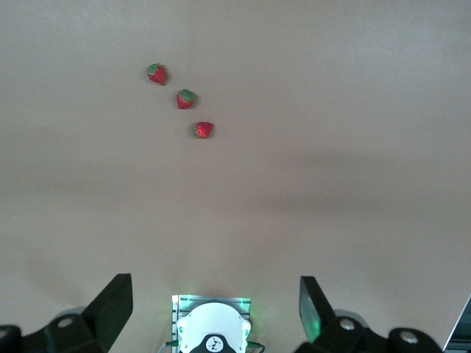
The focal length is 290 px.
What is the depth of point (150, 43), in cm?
50.4
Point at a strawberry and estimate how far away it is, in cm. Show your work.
Position in the image: (156, 71)
Edges: (156, 63), (156, 82)
Size in the image = 82 − 63 = 19 px
Real size ≈ 3.3 cm
Depth = focal length × real size / size in the image = 290 × 3.3 / 19 = 50.4 cm
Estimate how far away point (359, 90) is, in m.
0.549
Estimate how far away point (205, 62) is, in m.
0.520
